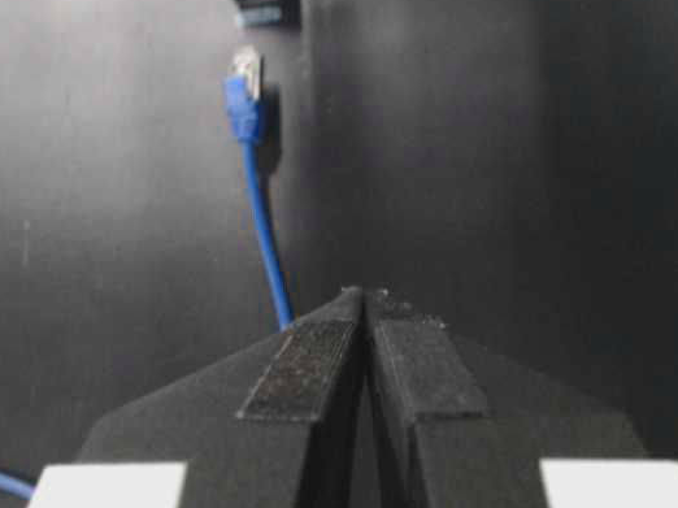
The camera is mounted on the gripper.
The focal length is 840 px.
point x=243, y=131 z-depth - 31.2 centimetres
point x=278, y=63 observed depth - 33.3 centimetres
can see the plug - yes
